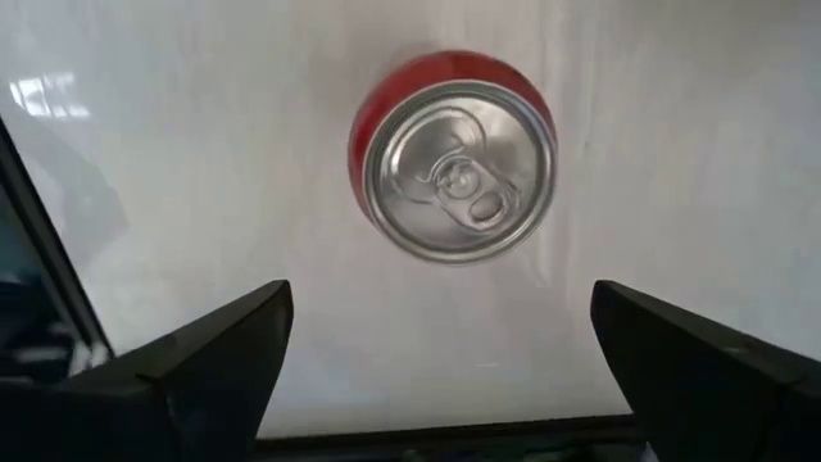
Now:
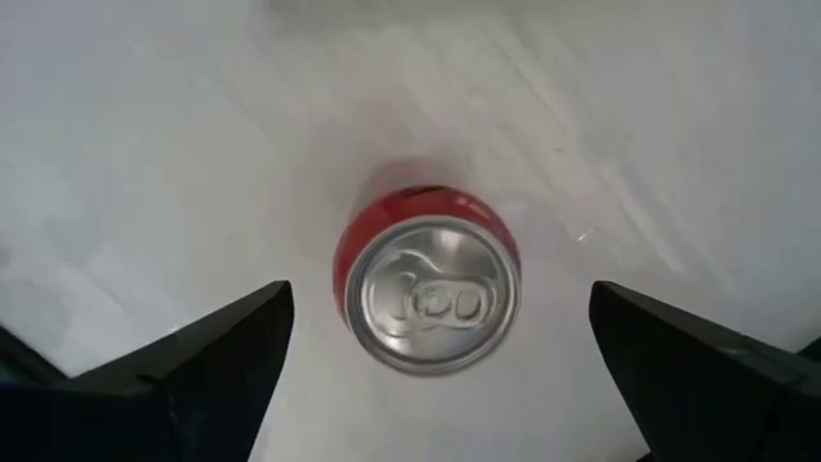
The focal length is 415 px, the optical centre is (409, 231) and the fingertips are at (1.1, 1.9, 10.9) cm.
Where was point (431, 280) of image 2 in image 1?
[470, 158]
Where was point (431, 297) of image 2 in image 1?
[462, 176]
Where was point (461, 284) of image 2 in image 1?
[494, 181]
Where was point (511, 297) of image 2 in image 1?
[527, 220]
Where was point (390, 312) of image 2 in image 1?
[413, 163]
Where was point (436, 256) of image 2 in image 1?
[488, 135]
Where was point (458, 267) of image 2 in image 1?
[500, 162]
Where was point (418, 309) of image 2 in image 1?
[440, 179]
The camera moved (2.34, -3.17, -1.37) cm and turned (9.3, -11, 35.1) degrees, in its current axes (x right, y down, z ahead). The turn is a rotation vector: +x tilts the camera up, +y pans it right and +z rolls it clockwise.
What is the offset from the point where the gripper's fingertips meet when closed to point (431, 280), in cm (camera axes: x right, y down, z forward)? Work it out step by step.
In image 1: (470, 158)
Lens distortion: small
Without the rotation = (470, 158) rotated by (-9.3, 11, -35.1) degrees = (513, 175)
Disparity in y = 175 - 280 = -105 px
Pixels from centre = 175 - 231 = -56 px
Depth = (focal length * move down - pixels from centre * move ahead) / disparity = (415 * (-3.17) - (-56) * (-1.37)) / (-105) = (-1315.55 - 76.72) / (-105) = -1392.27 / (-105) = 13.3 cm
Right of the camera = (x - centre x) * depth / focal length = (431 - 409) * 13.3 / 415 = 0.7 cm
Down from the camera = (y - centre y) * depth / focal length = (280 - 231) * 13.3 / 415 = 1.6 cm
Offset = (right, down, depth) - fingertips = (0.7, 1.6, 13.3) - (1.1, 1.9, 10.9) = (-0.4, -0.3, 2.4) cm
Between the fingers? no
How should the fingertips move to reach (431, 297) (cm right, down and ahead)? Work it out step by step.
In image 1: (462, 176)
Lens distortion: small
Without the rotation = (462, 176) rotated by (-9.3, 11, -35.1) degrees = (517, 194)
Disparity in y = 194 - 297 = -103 px
Pixels from centre = 194 - 231 = -37 px
Depth = (focal length * move down - pixels from centre * move ahead) / disparity = (415 * (-3.17) - (-37) * (-1.37)) / (-103) = (-1315.55 - 50.69) / (-103) = -1366.24 / (-103) = 13.3 cm
Right of the camera = (x - centre x) * depth / focal length = (431 - 409) * 13.3 / 415 = 0.7 cm
Down from the camera = (y - centre y) * depth / focal length = (297 - 231) * 13.3 / 415 = 2.1 cm
Offset = (right, down, depth) - fingertips = (0.7, 2.1, 13.3) - (1.1, 1.9, 10.9) = (-0.4, 0.2, 2.4) cm
Between the fingers? no
